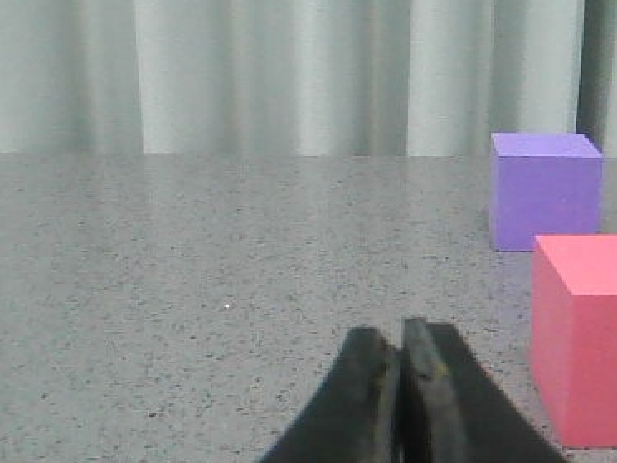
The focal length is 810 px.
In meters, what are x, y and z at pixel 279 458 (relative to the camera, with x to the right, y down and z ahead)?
(-0.003, 0.022, 0.083)

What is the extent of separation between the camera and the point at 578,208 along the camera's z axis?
0.465 m

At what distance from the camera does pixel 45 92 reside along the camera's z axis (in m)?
0.729

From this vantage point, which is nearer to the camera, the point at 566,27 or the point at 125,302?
the point at 125,302

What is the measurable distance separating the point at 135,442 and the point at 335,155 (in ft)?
1.442

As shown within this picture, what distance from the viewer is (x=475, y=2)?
67.0 cm

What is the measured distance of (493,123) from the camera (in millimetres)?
710

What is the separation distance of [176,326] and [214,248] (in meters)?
0.108

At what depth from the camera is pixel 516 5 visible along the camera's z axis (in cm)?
67.0

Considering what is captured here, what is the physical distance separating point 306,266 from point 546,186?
147 mm

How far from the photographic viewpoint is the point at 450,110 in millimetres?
692

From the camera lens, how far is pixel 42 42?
0.716 meters

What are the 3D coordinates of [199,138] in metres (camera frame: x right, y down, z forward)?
(-0.096, -0.083, 0.733)

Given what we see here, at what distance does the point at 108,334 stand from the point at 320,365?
0.105 metres

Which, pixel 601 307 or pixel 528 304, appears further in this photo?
pixel 528 304

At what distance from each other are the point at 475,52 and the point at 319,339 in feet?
1.287

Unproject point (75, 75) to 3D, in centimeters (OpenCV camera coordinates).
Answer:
(-20.2, -13.7, 73.4)

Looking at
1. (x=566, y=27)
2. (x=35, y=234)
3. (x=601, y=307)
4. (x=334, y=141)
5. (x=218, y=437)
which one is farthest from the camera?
(x=334, y=141)

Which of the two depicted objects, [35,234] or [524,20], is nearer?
[35,234]

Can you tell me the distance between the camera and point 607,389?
0.931 feet

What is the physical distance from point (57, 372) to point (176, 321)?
62 mm

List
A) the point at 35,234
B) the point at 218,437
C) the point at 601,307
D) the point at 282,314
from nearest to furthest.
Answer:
the point at 601,307 → the point at 218,437 → the point at 282,314 → the point at 35,234

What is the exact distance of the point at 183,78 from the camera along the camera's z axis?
2.337 feet
